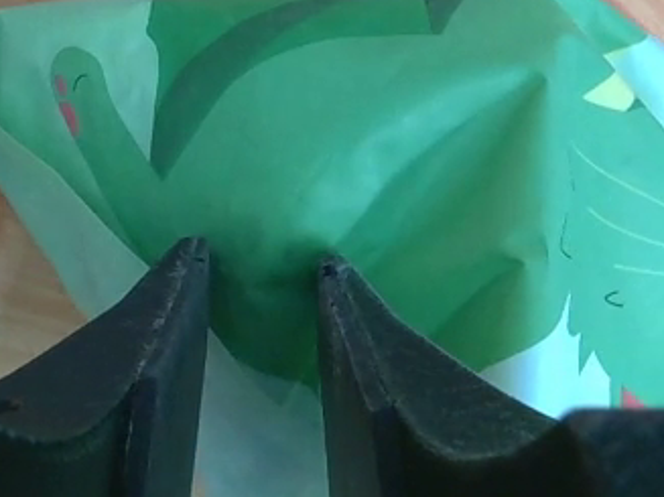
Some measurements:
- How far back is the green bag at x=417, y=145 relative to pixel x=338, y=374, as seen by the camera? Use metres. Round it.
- 0.03 m
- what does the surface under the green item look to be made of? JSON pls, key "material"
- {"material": "wood"}
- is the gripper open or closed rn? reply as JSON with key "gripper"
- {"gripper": "open"}
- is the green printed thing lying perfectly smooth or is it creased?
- It's creased, with visible folds and wrinkles.
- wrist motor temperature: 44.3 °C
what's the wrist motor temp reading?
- The wrist motor temperature reads 44.3 °C.
